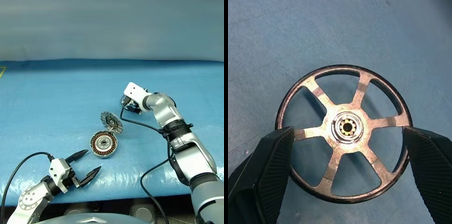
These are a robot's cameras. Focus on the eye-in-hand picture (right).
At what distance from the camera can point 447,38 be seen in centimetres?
24.8

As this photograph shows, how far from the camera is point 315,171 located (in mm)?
127

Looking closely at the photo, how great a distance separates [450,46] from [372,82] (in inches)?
7.64

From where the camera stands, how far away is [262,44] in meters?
0.139

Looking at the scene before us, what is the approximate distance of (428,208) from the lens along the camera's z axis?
0.081 m

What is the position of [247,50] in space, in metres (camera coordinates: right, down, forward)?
(-0.069, -0.046, 0.133)

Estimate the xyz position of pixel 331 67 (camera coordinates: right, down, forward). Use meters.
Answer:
(-0.005, -0.027, 0.111)

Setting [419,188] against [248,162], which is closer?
[248,162]

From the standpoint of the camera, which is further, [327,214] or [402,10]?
[402,10]

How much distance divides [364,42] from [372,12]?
4.5cm

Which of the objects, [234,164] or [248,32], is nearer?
[234,164]

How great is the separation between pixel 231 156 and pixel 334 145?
64 millimetres

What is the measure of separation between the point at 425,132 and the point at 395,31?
0.536 ft

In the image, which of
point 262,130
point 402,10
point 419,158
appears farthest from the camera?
point 402,10

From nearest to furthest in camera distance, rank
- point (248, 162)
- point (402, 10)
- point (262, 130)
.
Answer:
point (248, 162)
point (262, 130)
point (402, 10)

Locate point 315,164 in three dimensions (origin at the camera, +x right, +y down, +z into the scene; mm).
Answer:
(-17, 37, 129)

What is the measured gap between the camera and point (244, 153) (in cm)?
11.2

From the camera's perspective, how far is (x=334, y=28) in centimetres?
17.8

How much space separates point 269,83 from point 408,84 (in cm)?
14.1

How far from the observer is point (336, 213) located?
12.9 cm

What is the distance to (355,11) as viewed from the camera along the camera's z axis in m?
0.195

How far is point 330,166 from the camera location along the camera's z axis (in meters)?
0.105
